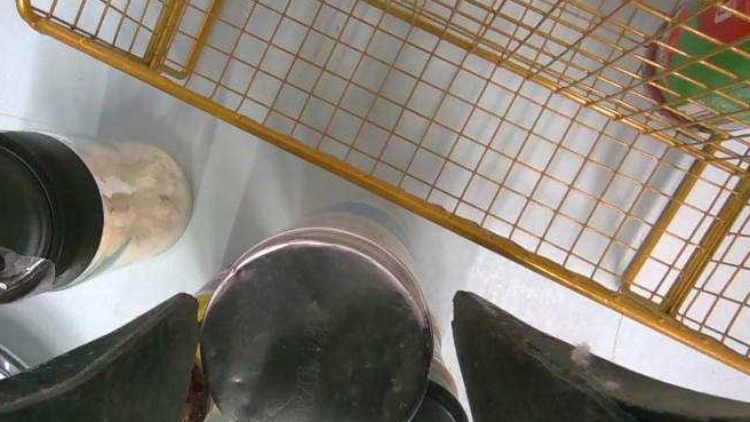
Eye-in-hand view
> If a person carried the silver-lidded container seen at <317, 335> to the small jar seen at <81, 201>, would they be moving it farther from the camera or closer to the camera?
farther
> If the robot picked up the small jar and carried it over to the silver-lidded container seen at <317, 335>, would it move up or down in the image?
down
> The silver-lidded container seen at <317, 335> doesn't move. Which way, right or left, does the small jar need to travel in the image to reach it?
right
